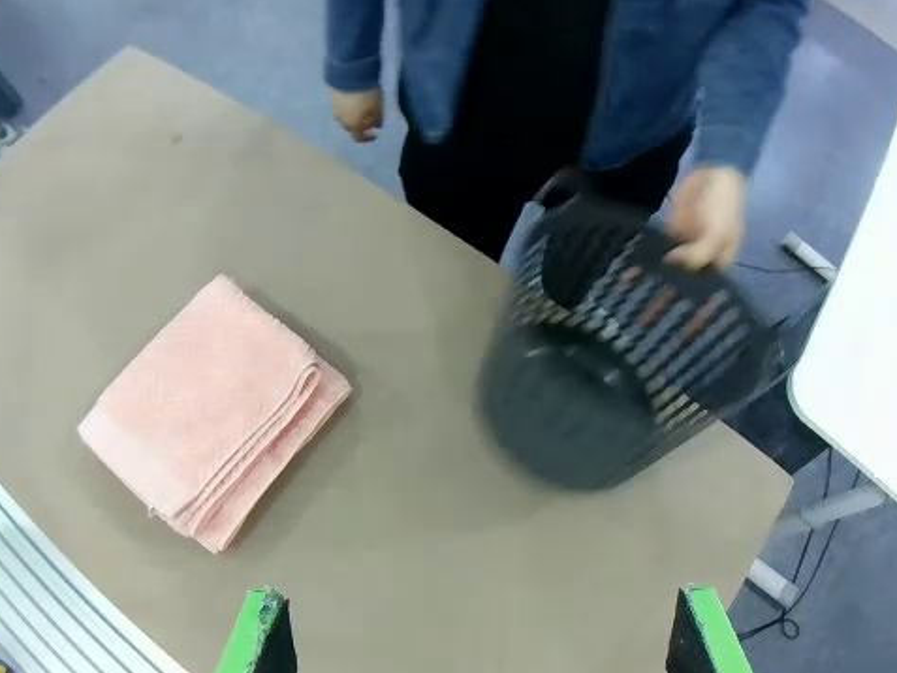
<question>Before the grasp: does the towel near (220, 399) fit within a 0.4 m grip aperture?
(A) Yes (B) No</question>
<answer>A</answer>
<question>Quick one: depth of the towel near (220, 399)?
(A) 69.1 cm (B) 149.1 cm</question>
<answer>A</answer>
